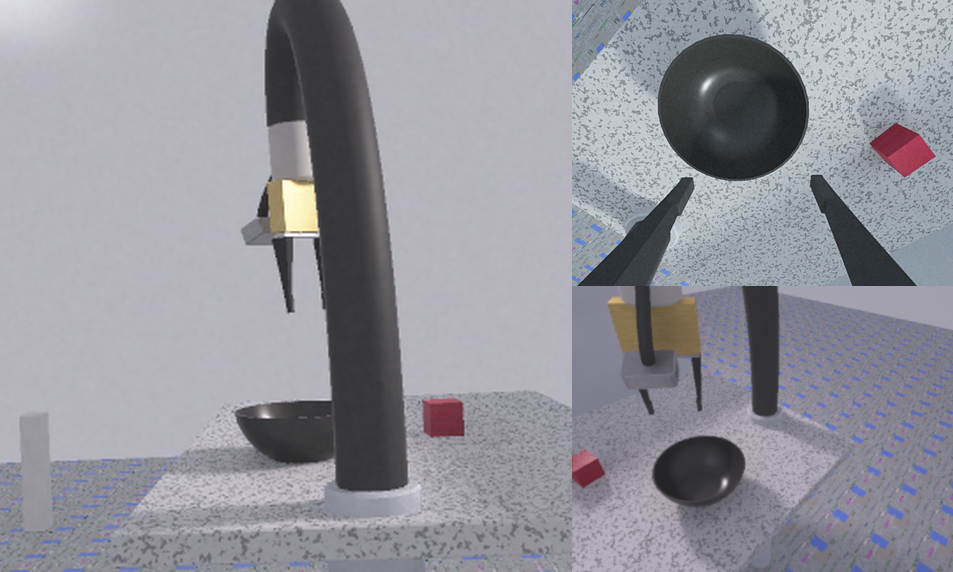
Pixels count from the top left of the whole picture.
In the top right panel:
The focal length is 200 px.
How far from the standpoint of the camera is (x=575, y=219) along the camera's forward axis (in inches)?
52.66

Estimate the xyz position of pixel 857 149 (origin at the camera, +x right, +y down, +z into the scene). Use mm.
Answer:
(144, 10, 303)

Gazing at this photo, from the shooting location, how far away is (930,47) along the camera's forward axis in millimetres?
248

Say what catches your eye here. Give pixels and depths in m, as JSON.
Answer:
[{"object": "cube", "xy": [902, 149], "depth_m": 0.254}, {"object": "bowl", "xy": [733, 107], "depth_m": 0.266}]

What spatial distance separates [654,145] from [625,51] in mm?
129

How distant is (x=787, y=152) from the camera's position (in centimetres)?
24.3

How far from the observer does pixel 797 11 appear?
22.6 cm

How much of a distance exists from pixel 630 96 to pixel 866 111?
32.5 cm

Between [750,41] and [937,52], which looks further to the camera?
[937,52]

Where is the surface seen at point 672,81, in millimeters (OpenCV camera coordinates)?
(-97, -67, 207)

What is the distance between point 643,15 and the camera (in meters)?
0.222

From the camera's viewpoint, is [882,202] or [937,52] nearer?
[937,52]

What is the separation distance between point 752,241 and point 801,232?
0.308 ft

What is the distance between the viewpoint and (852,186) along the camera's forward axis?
332 millimetres

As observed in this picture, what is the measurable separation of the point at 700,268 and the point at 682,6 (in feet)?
1.494

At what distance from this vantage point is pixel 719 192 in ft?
1.075

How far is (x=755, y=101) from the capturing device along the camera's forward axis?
26.4 cm
